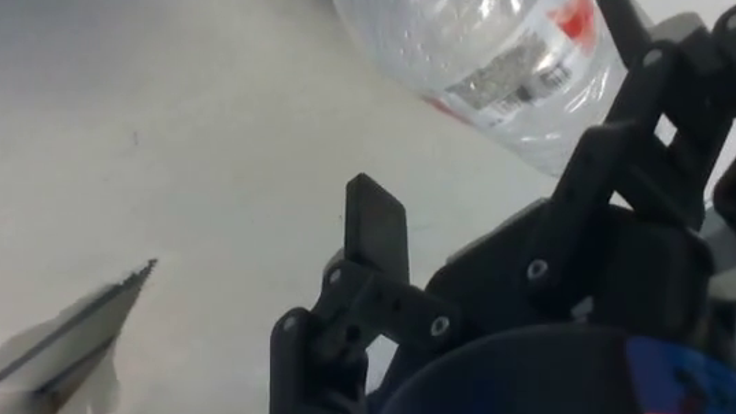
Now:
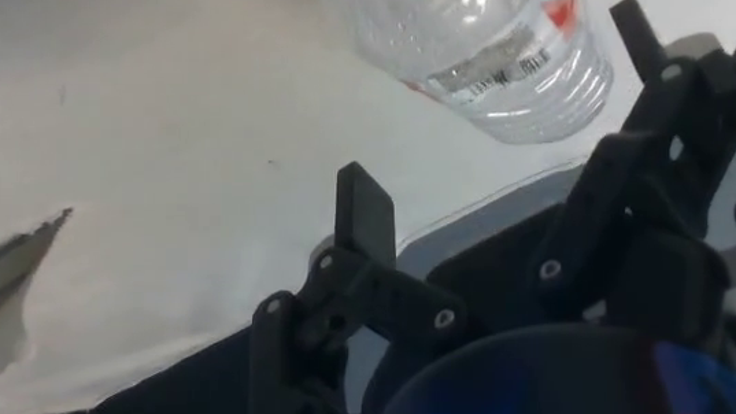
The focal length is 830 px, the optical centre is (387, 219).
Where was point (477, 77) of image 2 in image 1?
[498, 92]
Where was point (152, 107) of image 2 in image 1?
[218, 153]
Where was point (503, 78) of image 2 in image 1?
[527, 95]
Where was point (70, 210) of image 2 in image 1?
[155, 260]
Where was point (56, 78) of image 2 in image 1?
[126, 121]
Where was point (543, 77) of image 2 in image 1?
[571, 95]
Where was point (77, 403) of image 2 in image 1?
out of view
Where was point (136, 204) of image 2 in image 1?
[216, 258]
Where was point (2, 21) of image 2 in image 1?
[71, 62]
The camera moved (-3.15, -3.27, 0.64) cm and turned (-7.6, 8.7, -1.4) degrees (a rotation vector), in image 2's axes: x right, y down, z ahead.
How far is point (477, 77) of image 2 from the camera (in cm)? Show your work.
Same point in image 1: (498, 92)
Lens distortion: small
With the camera's turn undone = (498, 92) rotated by (7.6, -8.7, 1.4) degrees = (377, -21)
Disparity in x = 377 - 477 = -100 px
Pixels from centre = 377 - 387 = -10 px
Depth = (focal length * move right - pixels from centre * move ahead) / disparity = (830 * (-3.15) - (-10) * 0.64) / (-100) = (-2614.5 - (-6.4)) / (-100) = -2608.1 / (-100) = 26.1 cm
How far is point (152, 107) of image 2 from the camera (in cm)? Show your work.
Same point in image 1: (218, 153)
Lens distortion: small
With the camera's turn undone = (218, 153) rotated by (7.6, -8.7, 1.4) degrees = (79, 29)
Disparity in y = 29 - 107 = -78 px
Pixels from centre = 29 - 219 = -190 px
Depth = (focal length * move down - pixels from centre * move ahead) / disparity = (830 * (-3.27) - (-190) * 0.64) / (-78) = (-2714.1 - (-121.6)) / (-78) = -2592.5 / (-78) = 33.2 cm
